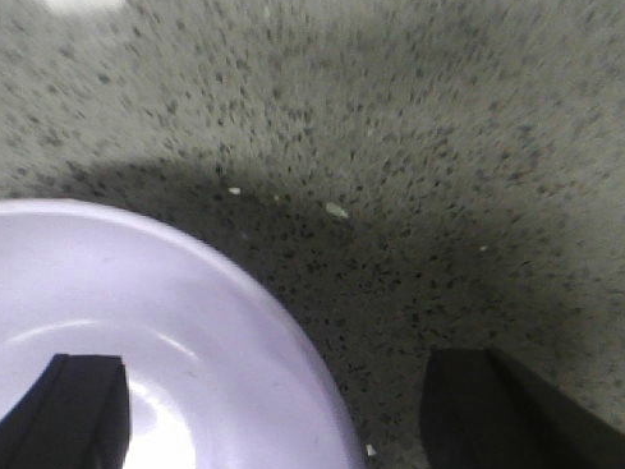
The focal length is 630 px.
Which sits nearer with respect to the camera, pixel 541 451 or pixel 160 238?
pixel 541 451

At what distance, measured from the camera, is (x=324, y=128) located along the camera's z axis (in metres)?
0.184

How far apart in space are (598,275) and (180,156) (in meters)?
0.125

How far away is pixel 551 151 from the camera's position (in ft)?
0.624

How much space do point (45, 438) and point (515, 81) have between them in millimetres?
160

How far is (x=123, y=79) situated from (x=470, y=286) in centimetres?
11.6

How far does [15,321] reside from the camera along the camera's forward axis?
6.05 inches

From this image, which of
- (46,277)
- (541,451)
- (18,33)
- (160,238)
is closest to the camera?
(541,451)

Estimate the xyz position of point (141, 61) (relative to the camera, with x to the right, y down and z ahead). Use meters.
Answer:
(-0.049, -0.050, 0.181)

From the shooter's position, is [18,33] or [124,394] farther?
[18,33]

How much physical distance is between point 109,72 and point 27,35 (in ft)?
0.085

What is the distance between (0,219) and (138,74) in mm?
72

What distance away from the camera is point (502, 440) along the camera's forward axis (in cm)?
9.0

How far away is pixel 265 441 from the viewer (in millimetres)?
158

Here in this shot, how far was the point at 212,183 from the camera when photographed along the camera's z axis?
0.590 feet

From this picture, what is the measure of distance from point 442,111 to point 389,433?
0.308 feet

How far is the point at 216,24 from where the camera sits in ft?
0.603

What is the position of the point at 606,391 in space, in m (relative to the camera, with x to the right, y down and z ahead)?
(0.083, 0.045, 0.187)

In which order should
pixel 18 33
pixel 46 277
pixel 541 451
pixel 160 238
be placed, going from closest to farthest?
pixel 541 451
pixel 160 238
pixel 46 277
pixel 18 33

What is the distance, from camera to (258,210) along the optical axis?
0.592 feet

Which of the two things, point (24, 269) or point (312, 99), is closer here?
point (24, 269)

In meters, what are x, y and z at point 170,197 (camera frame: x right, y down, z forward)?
(-0.040, -0.011, 0.179)

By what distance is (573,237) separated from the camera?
18.9 centimetres
